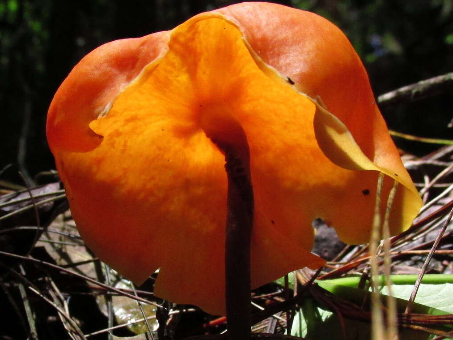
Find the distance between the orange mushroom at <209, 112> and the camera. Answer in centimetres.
Maybe 7.9 centimetres.
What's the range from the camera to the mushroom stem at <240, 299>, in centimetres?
7.0 centimetres or so.
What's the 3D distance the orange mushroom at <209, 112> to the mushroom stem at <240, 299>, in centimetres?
Roughly 2.5 centimetres.
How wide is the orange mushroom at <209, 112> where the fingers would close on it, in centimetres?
Somewhere near 4.3 centimetres.
